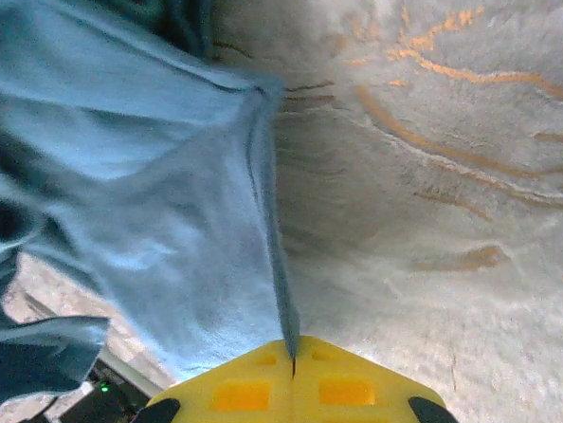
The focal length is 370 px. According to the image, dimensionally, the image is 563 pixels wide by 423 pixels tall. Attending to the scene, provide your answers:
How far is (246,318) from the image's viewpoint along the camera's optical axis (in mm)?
145

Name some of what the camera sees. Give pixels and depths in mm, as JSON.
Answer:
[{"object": "blue t-shirt", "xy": [155, 217], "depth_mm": 147}]

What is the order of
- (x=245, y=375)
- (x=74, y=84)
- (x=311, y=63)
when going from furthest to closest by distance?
(x=74, y=84), (x=311, y=63), (x=245, y=375)

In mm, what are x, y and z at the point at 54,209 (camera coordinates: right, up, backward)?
(-94, 1, -154)

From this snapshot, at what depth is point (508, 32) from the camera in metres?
0.066

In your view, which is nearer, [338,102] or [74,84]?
[338,102]

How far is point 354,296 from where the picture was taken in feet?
0.399

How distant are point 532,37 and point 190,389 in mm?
88

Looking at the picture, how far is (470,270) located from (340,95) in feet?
0.179

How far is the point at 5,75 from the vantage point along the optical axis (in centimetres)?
11.8

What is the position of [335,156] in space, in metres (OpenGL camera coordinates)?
(0.015, 0.015, -0.101)

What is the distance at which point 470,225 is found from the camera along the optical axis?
0.282 ft

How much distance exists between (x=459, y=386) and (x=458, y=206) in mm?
61

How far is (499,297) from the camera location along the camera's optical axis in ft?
0.293

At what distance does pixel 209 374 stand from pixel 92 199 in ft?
0.352

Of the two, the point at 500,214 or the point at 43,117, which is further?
the point at 43,117

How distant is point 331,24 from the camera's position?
0.280 ft

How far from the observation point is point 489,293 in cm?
9.0
